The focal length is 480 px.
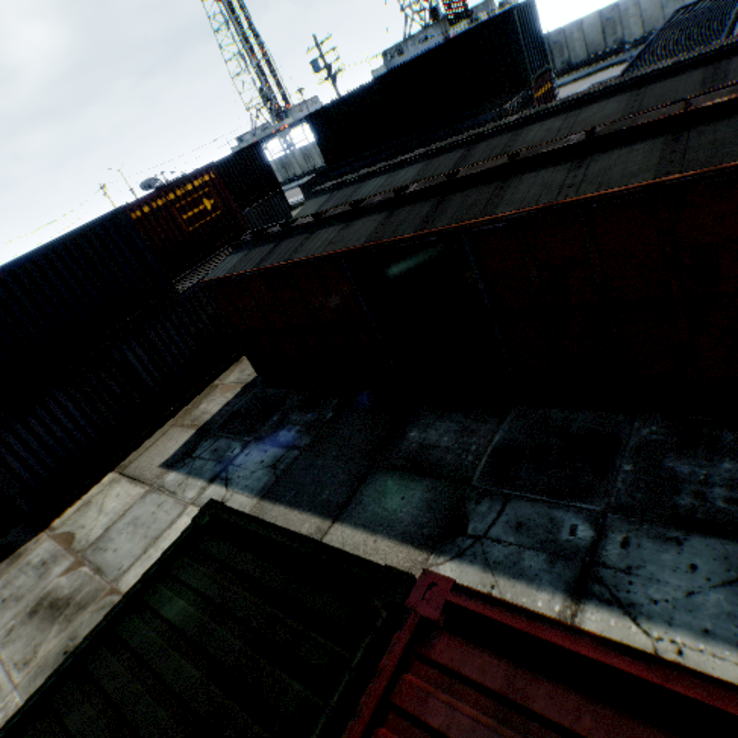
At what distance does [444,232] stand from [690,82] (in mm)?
4994

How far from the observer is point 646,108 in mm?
8228

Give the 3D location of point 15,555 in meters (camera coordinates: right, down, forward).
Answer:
(-8.84, 4.62, 11.97)

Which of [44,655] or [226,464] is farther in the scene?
[226,464]

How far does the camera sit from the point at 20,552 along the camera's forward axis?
12007 millimetres

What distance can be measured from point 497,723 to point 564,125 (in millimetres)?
9976

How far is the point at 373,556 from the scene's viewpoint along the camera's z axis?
296 inches

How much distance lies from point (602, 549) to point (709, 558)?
1.07 m

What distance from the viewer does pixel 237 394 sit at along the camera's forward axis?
47.1ft

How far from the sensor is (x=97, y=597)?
9368 mm

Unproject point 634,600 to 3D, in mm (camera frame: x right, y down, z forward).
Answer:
(2894, 2527, 5631)

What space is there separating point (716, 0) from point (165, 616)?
87.6 feet

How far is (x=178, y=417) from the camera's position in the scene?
48.5ft

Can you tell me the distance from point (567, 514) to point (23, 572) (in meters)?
11.9

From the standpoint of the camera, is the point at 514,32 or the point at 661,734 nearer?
the point at 661,734

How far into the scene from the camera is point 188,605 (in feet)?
13.6

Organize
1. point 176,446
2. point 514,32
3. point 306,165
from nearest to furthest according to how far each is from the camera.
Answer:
point 176,446 → point 514,32 → point 306,165

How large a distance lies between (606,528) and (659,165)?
4.51 m

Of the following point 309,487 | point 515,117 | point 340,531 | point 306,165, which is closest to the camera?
point 340,531

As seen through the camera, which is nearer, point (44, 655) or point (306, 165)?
point (44, 655)

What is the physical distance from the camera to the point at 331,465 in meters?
9.75

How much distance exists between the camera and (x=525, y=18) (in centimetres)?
1924

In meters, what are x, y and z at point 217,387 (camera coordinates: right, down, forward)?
(-4.92, 0.55, 15.46)
